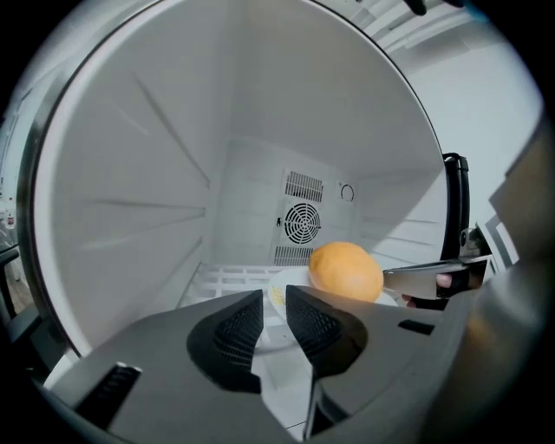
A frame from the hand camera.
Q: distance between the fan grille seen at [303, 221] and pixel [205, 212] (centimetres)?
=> Straight line: 16.9 centimeters.
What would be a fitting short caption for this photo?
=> Gripper reaching into a white fridge-like compartment
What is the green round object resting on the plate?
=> It's orange-yellow, not green.
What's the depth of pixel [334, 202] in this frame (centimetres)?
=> 28.3 centimeters from the camera.
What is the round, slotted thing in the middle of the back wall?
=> A fan grille
